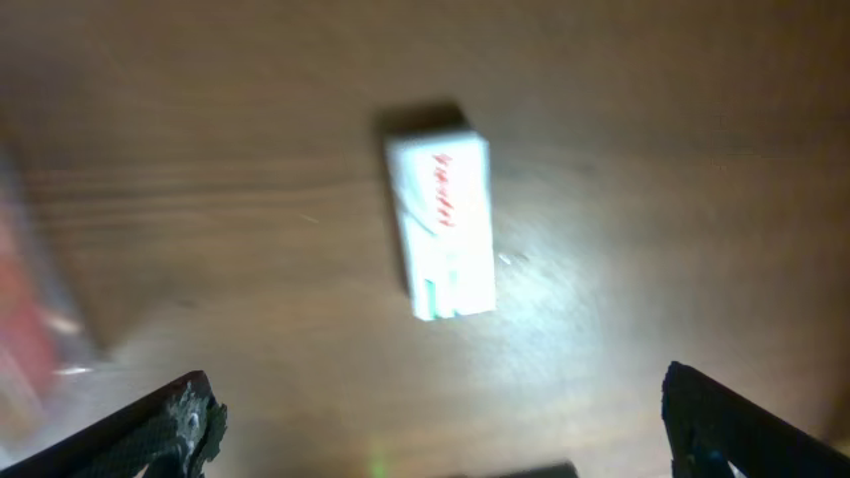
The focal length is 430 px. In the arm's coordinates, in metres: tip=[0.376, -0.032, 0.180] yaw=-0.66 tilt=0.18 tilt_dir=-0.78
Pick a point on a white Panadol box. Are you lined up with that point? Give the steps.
White Panadol box: pixel (438, 159)
Spot straight below the gripper: (368, 161)
Gap right in the image ~ 0.039 m
Gap up in the image ~ 0.006 m
Image right, in the arm's axes = (cos(yaw), sin(yaw)) = (cos(-0.66), sin(-0.66)) = (0.790, -0.613)
Image up, in the arm's axes = (-sin(yaw), cos(yaw)) = (0.613, 0.790)
Move = gap right * image right + gap up * image up = 0.039 * (0.790, -0.613) + 0.006 * (0.613, 0.790) = (0.034, -0.019) m
Target = tip + move = (0.376, -0.032) + (0.034, -0.019) = (0.410, -0.051) m
Length of the move = sqrt(0.034**2 + (-0.019)**2) = 0.039 m
Lined up (within 0.02 m)? 0.039 >= 0.02, so no
